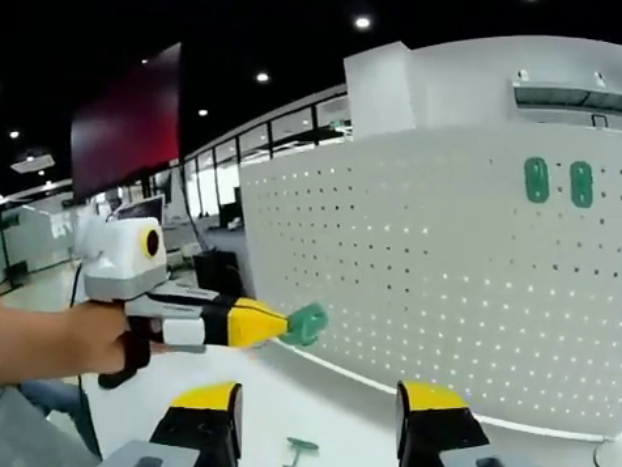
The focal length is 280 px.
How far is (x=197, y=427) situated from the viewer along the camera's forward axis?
0.215 ft

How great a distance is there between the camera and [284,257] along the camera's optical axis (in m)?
0.482

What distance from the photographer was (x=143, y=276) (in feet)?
0.634

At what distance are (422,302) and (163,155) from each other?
0.655m

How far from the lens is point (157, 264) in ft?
0.715

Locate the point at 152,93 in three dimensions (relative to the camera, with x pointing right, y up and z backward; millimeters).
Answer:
(-426, 386, -587)

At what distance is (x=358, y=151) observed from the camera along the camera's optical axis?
339 mm

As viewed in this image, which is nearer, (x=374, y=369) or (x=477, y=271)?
(x=477, y=271)

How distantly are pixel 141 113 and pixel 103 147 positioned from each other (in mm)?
205

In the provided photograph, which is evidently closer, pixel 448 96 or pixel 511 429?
pixel 511 429

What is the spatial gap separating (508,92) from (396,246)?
2631 mm

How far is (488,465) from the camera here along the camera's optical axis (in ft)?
0.117

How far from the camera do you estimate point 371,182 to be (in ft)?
1.099

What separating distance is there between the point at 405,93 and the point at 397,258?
2.529 m

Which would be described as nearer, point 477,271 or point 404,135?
point 477,271

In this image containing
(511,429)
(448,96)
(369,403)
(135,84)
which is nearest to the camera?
(511,429)

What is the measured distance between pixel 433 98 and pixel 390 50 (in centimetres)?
66.6

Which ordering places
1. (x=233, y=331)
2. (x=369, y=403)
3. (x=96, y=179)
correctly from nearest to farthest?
(x=233, y=331), (x=369, y=403), (x=96, y=179)

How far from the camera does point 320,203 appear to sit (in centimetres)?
40.0

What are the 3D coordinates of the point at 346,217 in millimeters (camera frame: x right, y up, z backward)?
(49, 21, -373)

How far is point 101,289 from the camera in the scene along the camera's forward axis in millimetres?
167

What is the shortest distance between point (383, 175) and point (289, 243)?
0.209m

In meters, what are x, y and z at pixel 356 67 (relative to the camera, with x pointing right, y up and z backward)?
(0.469, 1.816, -2.589)
